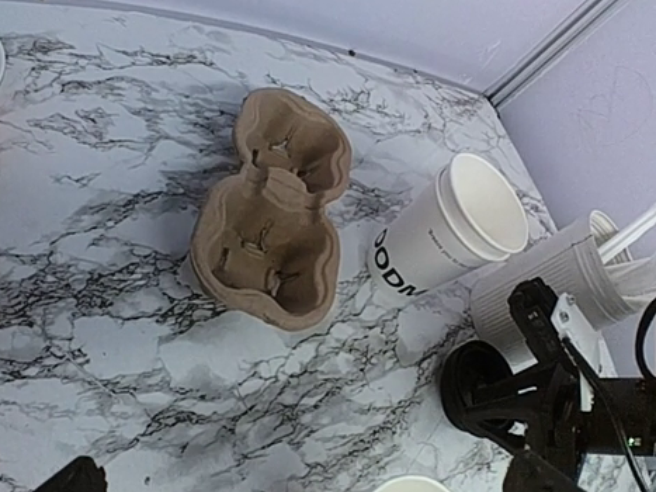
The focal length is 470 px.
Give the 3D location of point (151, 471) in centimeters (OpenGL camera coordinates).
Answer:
(-10.4, -13.6, -24.8)

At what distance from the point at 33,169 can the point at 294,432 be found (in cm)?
26.4

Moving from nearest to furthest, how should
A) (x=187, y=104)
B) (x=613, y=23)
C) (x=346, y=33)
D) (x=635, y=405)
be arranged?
(x=635, y=405) < (x=187, y=104) < (x=346, y=33) < (x=613, y=23)

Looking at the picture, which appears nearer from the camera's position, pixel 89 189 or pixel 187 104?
pixel 89 189

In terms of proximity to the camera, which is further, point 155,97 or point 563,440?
point 155,97

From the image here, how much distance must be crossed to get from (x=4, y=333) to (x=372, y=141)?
0.414m

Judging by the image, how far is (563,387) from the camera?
0.296 metres

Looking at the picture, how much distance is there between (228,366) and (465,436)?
9.02 inches

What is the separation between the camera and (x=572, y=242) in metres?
0.388

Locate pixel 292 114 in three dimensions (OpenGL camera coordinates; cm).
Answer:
(-3.0, 11.6, -40.7)

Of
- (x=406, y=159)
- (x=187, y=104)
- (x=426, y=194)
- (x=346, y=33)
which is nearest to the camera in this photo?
(x=426, y=194)

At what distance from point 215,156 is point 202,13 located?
22.5 cm

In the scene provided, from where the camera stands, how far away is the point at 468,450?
38.9 centimetres

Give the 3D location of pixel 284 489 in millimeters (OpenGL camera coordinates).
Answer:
(-27, -162, -287)

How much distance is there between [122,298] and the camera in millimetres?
291

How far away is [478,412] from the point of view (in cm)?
34.8

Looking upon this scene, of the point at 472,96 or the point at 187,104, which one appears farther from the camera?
the point at 472,96

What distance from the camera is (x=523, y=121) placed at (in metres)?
0.812

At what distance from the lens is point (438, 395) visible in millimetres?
399

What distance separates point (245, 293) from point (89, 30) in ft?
0.988

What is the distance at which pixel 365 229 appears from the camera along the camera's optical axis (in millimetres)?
448

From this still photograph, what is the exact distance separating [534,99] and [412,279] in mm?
584

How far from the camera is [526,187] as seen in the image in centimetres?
70.2
